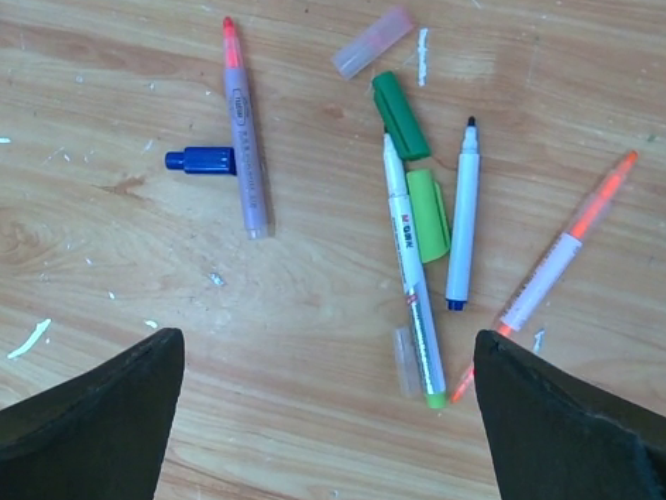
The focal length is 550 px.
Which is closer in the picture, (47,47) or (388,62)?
(388,62)

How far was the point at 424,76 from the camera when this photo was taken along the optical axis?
10.07 inches

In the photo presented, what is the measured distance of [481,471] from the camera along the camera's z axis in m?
0.261

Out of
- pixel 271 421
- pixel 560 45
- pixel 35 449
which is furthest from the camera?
pixel 271 421

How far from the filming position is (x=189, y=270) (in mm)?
277

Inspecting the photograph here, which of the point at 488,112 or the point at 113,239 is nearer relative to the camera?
the point at 488,112

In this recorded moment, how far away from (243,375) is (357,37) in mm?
172

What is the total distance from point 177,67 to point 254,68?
0.130 ft

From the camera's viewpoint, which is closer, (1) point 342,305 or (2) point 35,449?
(2) point 35,449

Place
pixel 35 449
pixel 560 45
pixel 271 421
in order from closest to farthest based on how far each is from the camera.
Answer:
pixel 35 449 → pixel 560 45 → pixel 271 421

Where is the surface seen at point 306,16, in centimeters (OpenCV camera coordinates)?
(-1.2, -11.0, 26.2)

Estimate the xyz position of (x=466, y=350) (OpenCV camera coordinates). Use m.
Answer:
(0.063, 0.048, 0.259)

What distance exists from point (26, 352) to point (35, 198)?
0.083 m

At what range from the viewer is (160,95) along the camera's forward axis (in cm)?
27.5

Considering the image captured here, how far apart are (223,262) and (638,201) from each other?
19.5 cm

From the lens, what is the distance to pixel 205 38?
27.0cm

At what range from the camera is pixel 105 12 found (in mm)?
277

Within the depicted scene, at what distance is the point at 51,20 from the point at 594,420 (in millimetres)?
305

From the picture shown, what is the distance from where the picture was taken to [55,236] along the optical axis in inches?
11.30

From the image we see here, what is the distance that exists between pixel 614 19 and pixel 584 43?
0.016m

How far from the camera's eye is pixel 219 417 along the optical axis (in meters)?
0.279

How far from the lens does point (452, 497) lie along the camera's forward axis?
0.864ft

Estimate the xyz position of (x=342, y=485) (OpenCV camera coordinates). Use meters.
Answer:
(0.005, 0.118, 0.271)
